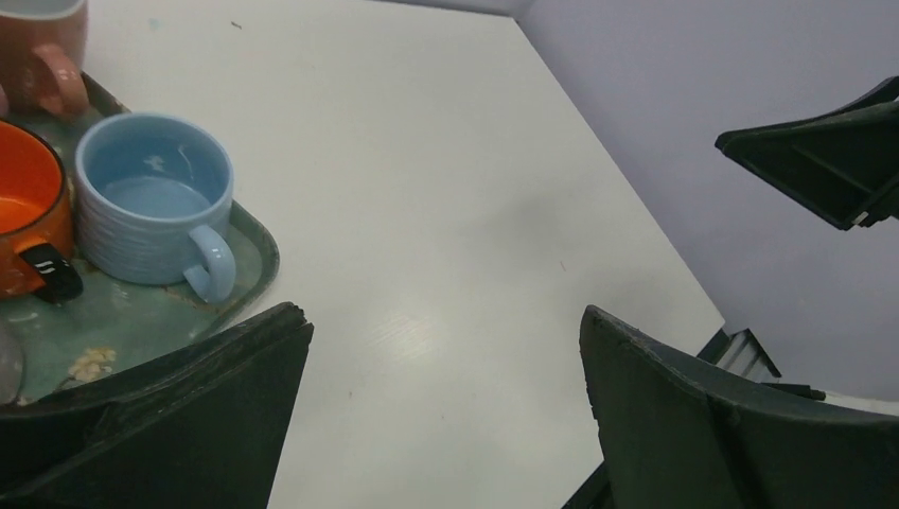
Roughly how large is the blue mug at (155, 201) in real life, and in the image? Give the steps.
Physical size ≈ 12.3 cm
Edge pixels: (155, 113), (155, 284)
Apparent size = 284 - 113 = 171 px
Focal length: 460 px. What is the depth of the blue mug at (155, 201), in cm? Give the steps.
Depth = focal length * physical size / apparent size = 460 * 12.3 / 171 = 33.1 cm
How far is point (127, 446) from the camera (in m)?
0.070
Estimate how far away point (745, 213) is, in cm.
74.6
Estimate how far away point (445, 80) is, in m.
0.682
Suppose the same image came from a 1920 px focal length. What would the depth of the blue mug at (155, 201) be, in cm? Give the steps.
Depth = focal length * physical size / apparent size = 1920 * 12.3 / 171 = 138.1 cm
